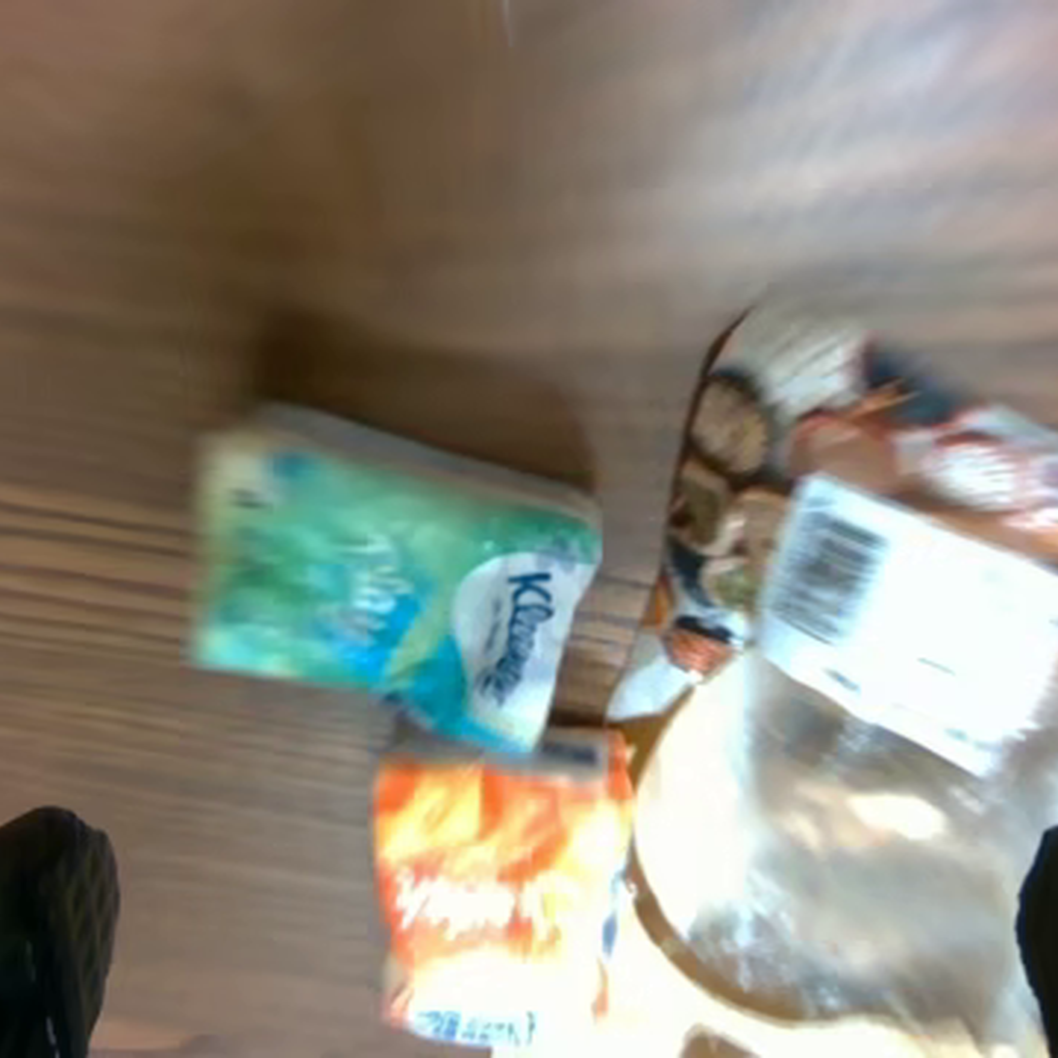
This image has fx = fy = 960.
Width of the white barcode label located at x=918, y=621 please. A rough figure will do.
53 millimetres
